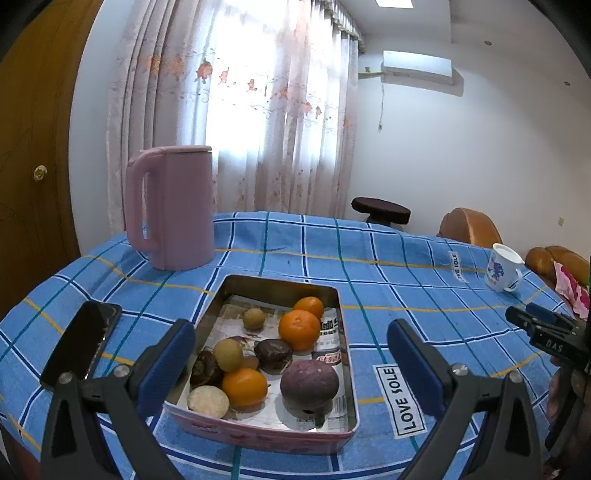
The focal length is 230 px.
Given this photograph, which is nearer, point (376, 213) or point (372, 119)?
point (376, 213)

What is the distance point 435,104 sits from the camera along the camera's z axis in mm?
1895

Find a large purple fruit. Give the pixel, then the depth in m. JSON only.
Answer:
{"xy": [309, 380], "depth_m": 0.156}

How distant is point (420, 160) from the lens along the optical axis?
2192 mm

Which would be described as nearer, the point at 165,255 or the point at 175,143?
the point at 165,255

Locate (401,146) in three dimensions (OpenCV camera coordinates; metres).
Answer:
(1.182, -1.060, 2.252)

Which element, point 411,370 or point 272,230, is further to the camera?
point 272,230

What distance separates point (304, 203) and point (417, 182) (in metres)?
1.378

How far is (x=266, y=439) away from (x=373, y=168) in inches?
106.21

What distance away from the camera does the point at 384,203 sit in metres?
2.232

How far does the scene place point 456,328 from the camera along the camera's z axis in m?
0.284

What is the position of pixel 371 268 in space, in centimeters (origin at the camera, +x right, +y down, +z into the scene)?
(15.4, 5.6, 45.2)

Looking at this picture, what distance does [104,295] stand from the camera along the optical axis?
0.839ft

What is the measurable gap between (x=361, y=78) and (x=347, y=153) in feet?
3.402

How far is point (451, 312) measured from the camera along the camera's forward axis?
1.059 ft

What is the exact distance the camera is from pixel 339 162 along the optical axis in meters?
2.251

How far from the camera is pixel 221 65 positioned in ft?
2.936

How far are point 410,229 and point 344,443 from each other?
2.634 m
